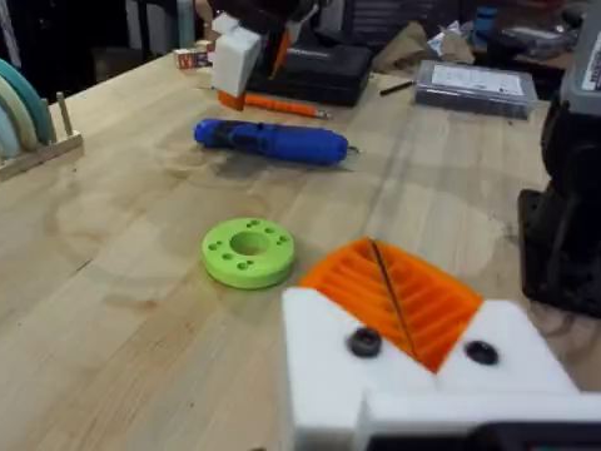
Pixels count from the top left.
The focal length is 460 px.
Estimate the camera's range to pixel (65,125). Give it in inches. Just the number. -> 22.9
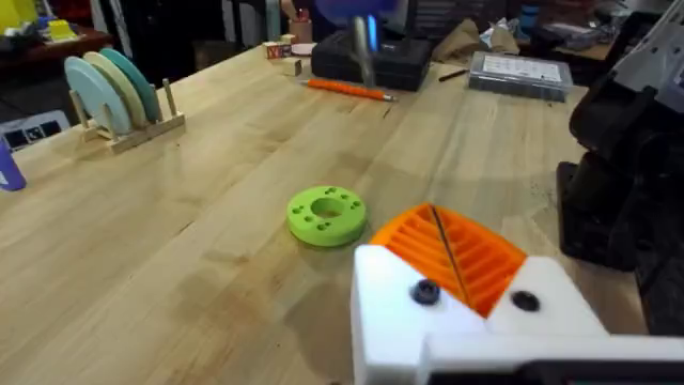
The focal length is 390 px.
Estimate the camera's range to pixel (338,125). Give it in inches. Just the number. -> 25.3
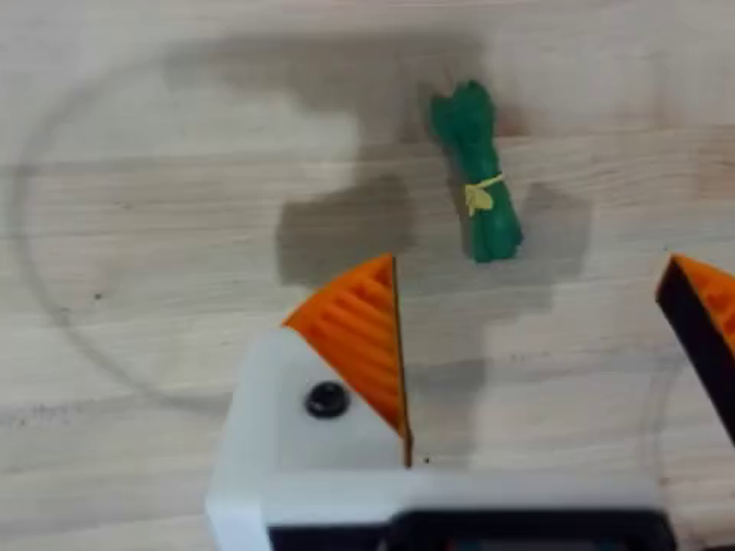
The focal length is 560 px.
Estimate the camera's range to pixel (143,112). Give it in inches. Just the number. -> 12.2
